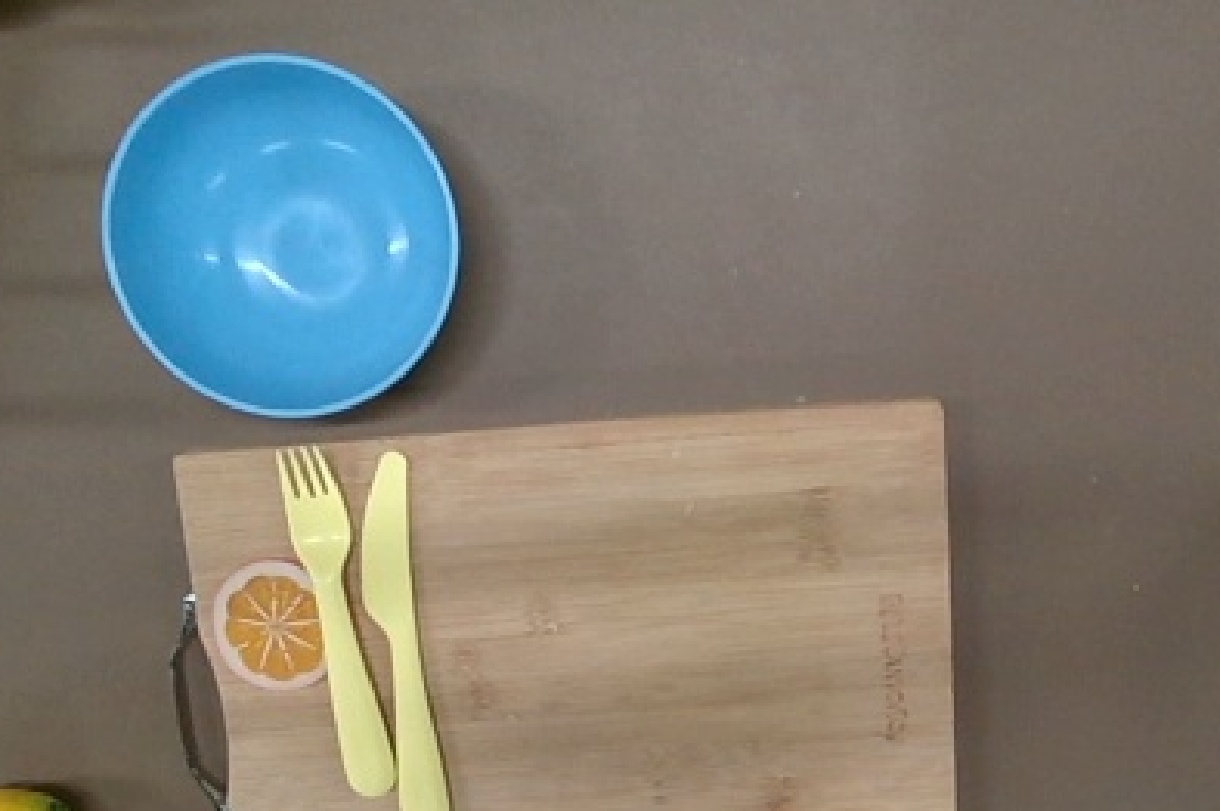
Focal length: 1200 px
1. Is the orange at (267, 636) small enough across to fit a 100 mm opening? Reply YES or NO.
YES
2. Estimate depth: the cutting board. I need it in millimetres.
525
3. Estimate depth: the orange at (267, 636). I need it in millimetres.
520
